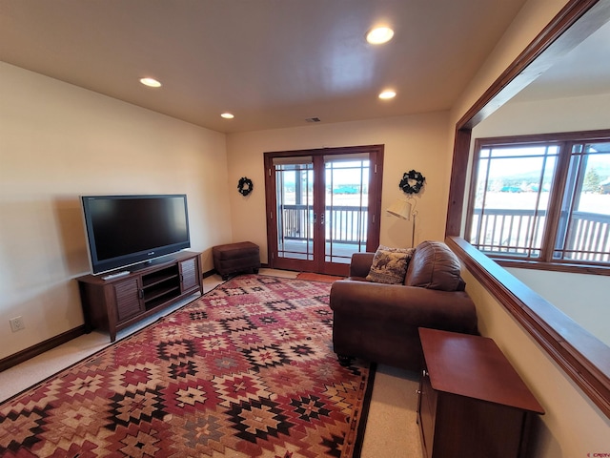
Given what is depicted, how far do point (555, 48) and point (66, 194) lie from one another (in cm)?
365

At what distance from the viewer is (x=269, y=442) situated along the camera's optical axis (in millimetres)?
1352

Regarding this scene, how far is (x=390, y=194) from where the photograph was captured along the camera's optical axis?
3570mm

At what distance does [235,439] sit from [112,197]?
2306 mm

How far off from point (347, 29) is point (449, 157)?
7.19ft

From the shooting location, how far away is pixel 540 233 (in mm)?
3146

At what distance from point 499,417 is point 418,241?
2742mm

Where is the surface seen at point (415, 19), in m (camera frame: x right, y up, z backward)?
(0.65, 1.24, -1.43)

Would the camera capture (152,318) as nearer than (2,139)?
No

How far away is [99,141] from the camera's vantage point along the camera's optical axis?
2.51 m

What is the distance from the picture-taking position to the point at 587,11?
91 centimetres

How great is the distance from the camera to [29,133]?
201 cm

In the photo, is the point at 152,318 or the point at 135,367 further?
the point at 152,318

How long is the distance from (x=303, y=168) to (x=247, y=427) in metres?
3.37

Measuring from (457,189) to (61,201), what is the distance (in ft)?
13.3

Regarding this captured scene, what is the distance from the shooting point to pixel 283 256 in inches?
173

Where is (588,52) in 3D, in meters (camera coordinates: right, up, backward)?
(2.14, 1.33, -1.81)

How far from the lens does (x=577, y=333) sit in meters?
0.92

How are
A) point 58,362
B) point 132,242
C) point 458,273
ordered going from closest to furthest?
point 458,273 → point 58,362 → point 132,242

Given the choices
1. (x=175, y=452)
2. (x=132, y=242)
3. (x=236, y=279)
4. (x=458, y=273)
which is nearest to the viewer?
(x=175, y=452)

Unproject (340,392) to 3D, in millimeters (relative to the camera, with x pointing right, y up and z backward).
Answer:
(251, -1149, -1688)

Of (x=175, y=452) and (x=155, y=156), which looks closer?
(x=175, y=452)

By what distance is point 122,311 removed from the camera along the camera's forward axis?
2324mm
